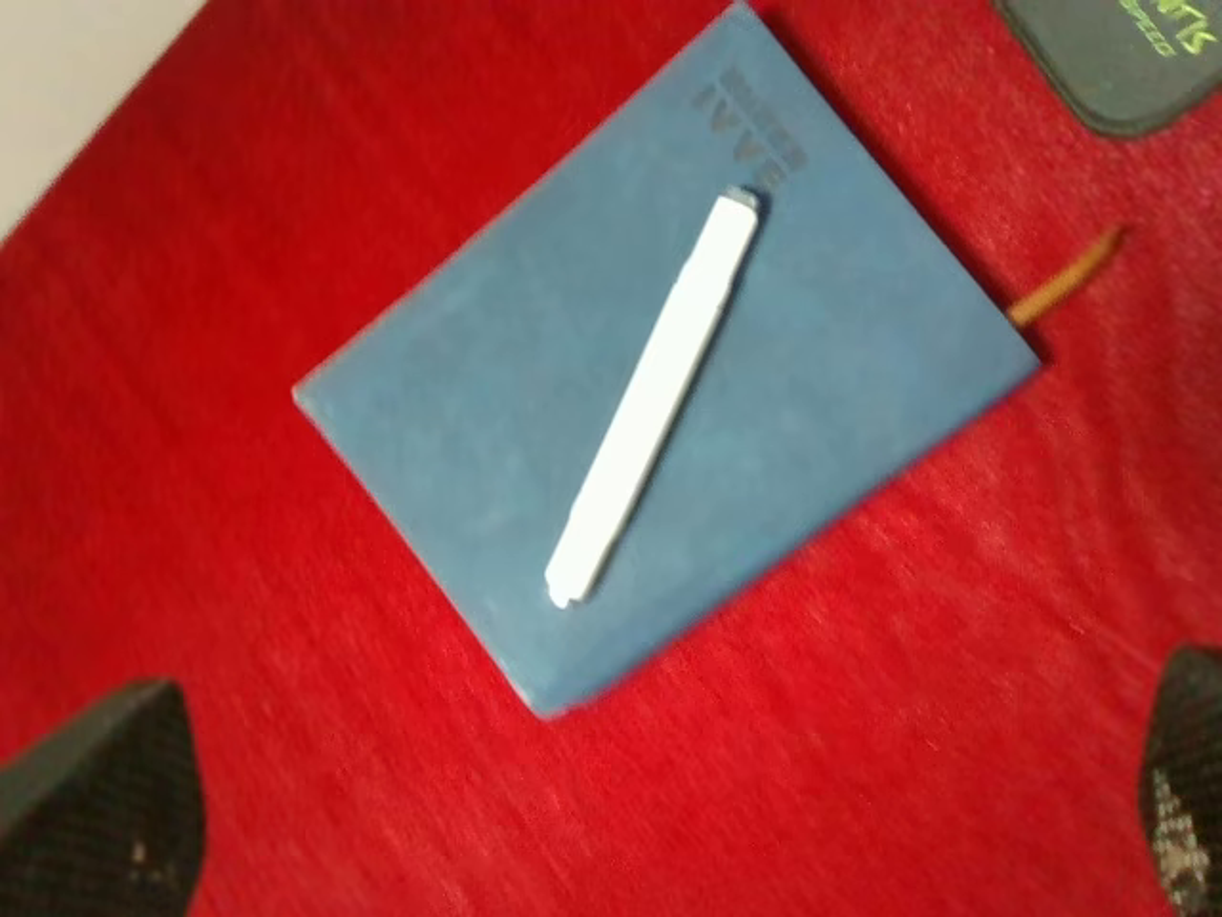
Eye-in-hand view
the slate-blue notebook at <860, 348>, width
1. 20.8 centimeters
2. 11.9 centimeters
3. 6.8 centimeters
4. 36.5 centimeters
1
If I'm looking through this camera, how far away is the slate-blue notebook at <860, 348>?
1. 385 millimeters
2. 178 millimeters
1
